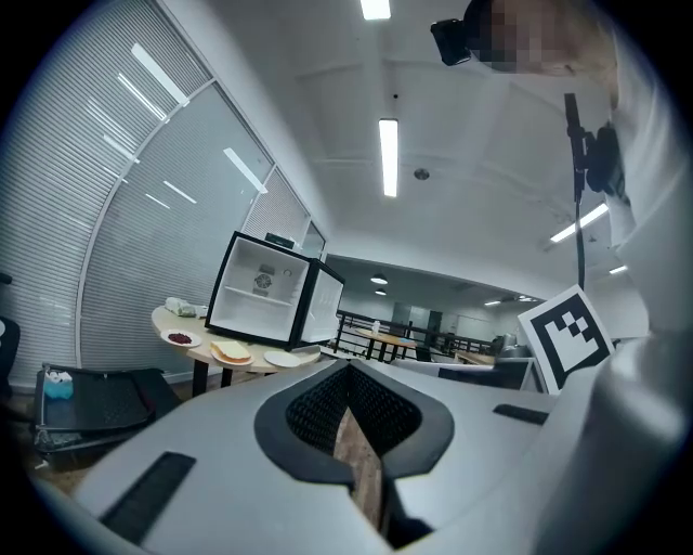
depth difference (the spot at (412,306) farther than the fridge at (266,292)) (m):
3.34
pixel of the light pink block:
not visible
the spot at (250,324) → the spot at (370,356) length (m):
2.34
